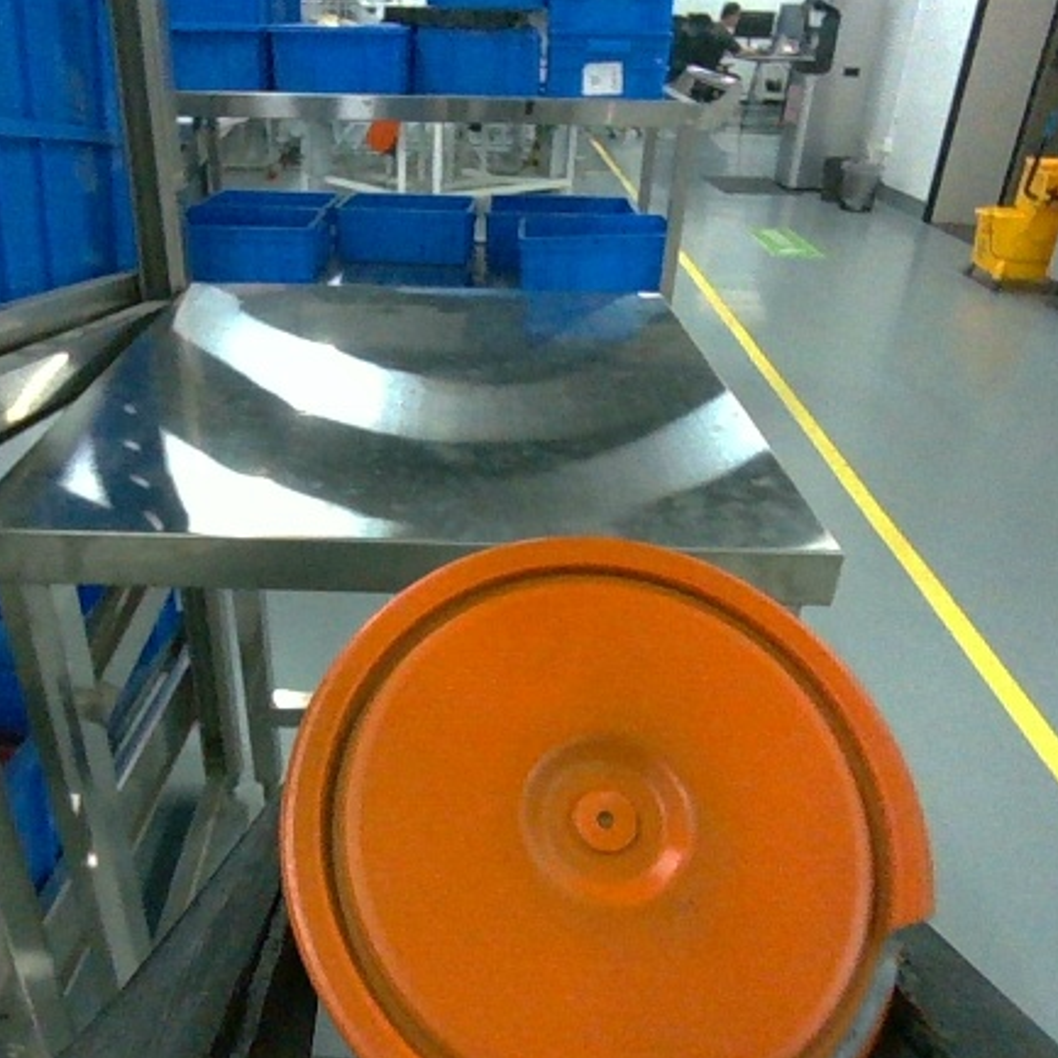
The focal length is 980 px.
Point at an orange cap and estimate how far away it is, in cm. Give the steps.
Pixel: (604, 836)
Endpoints: (284, 841), (924, 841)
Size in the image = 924 - 284 = 640 px
Physical size ≈ 4.4 cm
Distance = focal length · physical size / size in the image = 980 · 4.4 / 640 = 6.7 cm
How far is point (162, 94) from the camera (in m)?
1.00
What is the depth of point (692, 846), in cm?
7.0
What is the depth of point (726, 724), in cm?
7.0
